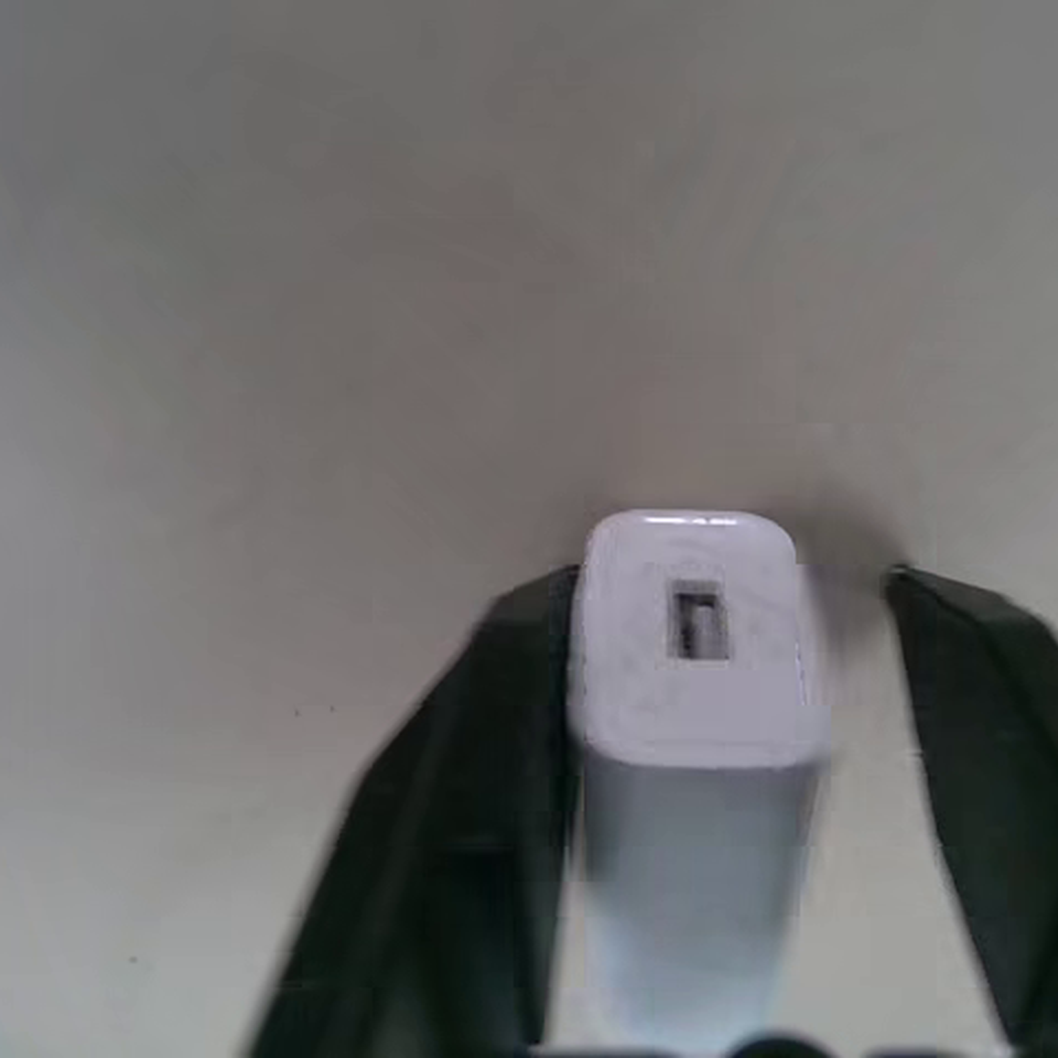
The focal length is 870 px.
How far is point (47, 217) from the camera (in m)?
0.077
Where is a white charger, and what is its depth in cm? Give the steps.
Location: (702, 728)
Edge pixels: (585, 780), (816, 780)
Span in the image = 816 - 585 = 231 px
Actual span: about 2.1 cm
Depth = focal length * actual span / span in the image = 870 * 2.1 / 231 = 7.9 cm
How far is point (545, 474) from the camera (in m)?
0.093
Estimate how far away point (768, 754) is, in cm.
7.7
